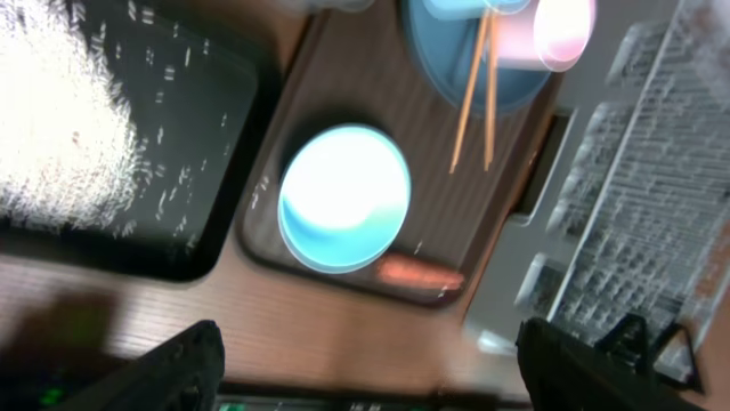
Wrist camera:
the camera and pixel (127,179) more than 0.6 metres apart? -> no
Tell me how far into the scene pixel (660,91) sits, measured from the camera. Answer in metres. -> roughly 0.530 metres
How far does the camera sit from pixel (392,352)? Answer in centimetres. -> roughly 44.8 centimetres
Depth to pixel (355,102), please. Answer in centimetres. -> roughly 34.6 centimetres
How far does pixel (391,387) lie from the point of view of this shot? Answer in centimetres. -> roughly 46.0 centimetres
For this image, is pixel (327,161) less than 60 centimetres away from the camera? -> yes
